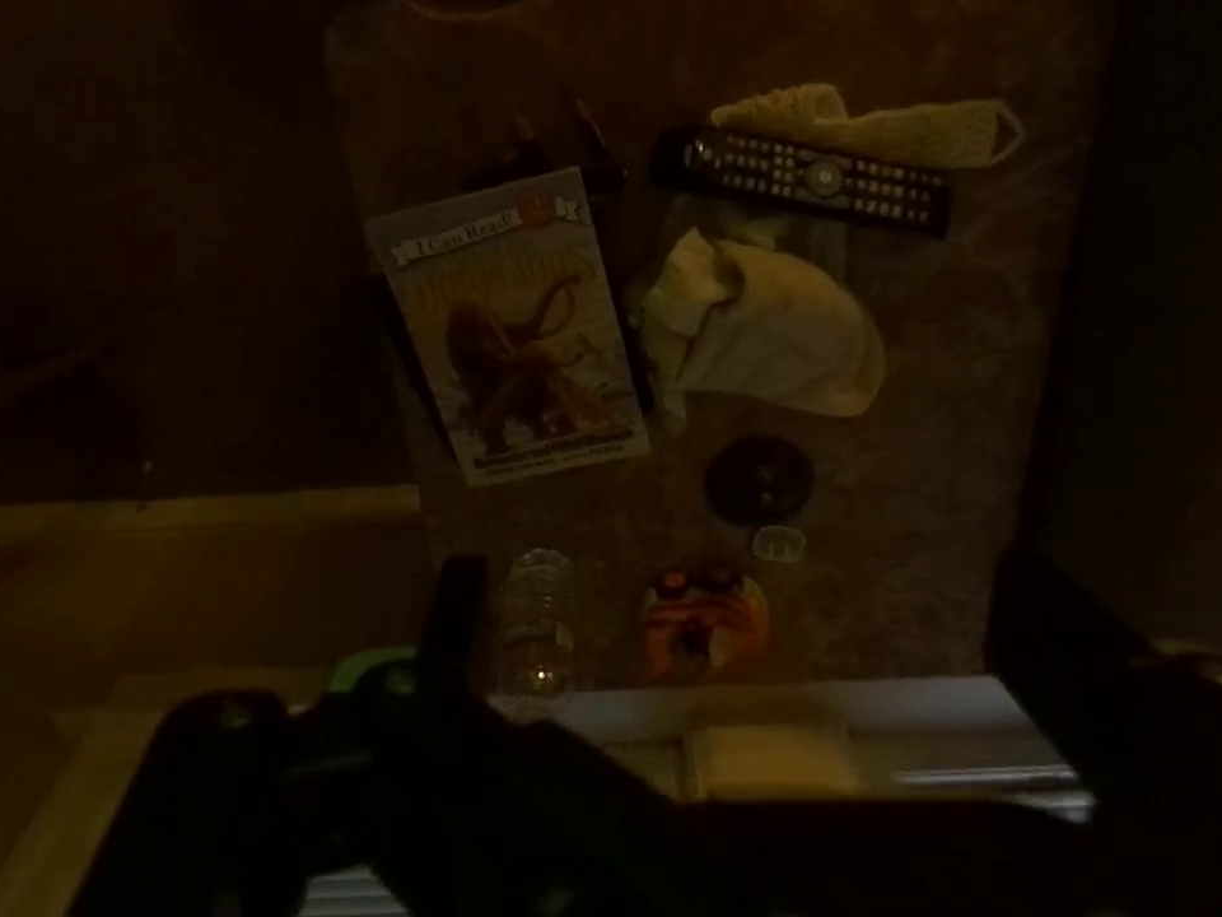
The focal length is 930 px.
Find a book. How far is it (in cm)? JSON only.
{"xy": [513, 319], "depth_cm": 67.9}
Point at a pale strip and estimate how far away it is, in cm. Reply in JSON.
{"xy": [933, 135], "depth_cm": 64.9}
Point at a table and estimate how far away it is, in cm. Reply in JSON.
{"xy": [896, 508], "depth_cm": 82.8}
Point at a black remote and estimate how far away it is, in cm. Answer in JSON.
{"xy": [830, 178], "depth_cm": 63.9}
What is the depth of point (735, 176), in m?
0.630
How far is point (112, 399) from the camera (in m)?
1.409
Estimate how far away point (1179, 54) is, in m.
0.593
